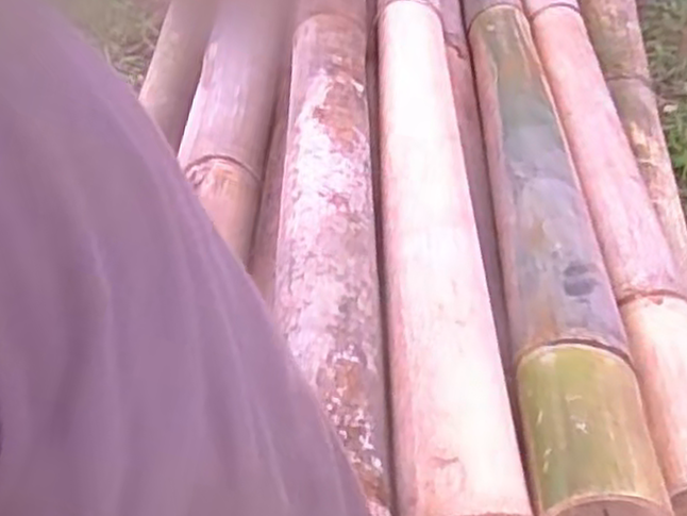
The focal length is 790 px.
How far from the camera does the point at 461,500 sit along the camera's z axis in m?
0.422

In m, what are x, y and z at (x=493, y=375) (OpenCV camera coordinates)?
(0.095, 0.074, 0.495)

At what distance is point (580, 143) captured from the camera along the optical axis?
79.3cm

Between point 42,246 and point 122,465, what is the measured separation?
65 millimetres

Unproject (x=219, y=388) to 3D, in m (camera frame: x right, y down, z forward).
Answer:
(-0.033, 0.035, 0.212)

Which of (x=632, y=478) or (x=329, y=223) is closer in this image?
(x=632, y=478)

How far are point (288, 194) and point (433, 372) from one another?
0.673 ft

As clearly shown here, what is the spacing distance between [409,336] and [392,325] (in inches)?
1.00

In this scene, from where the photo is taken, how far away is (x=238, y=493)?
223 millimetres

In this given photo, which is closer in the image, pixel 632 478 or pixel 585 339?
pixel 632 478

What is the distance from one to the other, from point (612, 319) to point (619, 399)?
77 millimetres

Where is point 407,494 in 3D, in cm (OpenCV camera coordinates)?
(3.6, 13.3, 44.4)

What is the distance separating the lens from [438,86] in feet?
2.624

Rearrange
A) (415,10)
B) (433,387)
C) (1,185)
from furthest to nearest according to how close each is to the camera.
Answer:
(415,10) > (433,387) > (1,185)

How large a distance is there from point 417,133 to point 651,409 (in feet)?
1.061

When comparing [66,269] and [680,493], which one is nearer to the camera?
[66,269]

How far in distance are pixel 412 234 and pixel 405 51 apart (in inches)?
13.06

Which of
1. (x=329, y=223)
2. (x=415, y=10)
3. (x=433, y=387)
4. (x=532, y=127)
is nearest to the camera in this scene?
(x=433, y=387)

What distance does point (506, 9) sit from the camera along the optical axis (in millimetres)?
1005

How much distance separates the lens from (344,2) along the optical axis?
846mm

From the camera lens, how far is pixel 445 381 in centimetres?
48.3

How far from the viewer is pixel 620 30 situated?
3.644 feet

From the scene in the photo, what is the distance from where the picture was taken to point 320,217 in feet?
1.918
